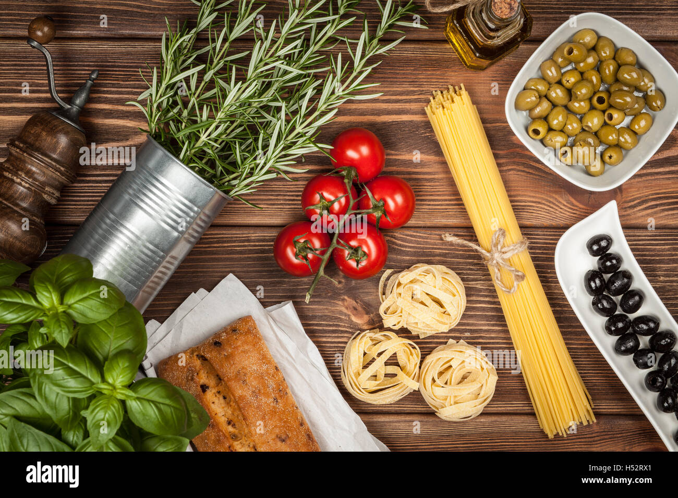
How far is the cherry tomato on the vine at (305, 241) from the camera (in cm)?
59.7
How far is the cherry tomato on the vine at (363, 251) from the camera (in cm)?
59.6
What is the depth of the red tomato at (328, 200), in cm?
59.4
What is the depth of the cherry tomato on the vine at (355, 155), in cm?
59.3
